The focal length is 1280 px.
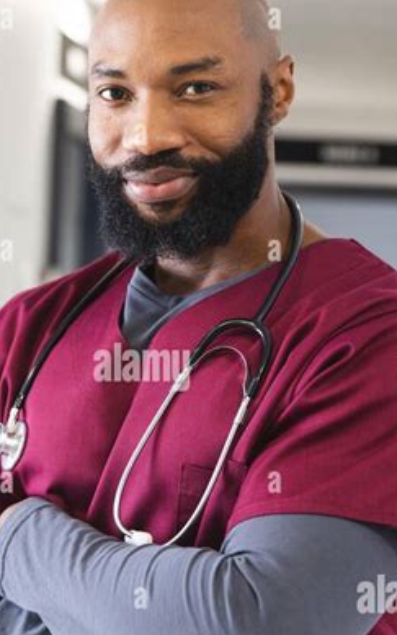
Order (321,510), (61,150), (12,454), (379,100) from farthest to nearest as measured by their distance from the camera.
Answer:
(379,100)
(61,150)
(12,454)
(321,510)

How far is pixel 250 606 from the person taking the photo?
108cm

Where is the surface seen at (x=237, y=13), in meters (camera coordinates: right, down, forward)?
(0.04, -0.28, 1.23)

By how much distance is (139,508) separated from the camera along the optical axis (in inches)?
48.0

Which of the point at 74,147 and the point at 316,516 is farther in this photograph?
the point at 74,147

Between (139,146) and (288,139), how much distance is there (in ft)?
25.0

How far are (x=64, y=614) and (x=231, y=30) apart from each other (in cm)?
57

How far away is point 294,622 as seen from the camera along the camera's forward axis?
1077 millimetres

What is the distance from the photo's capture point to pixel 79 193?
19.1 feet

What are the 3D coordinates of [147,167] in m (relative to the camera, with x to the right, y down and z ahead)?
(-0.05, -0.14, 1.21)

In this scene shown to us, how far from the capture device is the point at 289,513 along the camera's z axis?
3.63ft

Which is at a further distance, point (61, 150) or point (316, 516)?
point (61, 150)

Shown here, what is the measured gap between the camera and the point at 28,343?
1.39 meters

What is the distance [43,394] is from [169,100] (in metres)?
0.33

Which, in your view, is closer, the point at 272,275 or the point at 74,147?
the point at 272,275

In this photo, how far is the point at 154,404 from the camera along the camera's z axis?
125 centimetres

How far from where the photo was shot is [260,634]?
1073 millimetres

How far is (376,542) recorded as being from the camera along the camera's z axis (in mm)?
1126

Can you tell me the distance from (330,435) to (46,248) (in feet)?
13.0

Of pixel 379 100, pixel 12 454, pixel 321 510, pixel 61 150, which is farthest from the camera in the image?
pixel 379 100

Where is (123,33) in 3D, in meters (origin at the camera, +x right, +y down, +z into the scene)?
(-0.07, -0.27, 1.22)

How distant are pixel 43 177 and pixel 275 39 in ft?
11.9

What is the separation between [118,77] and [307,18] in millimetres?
4936
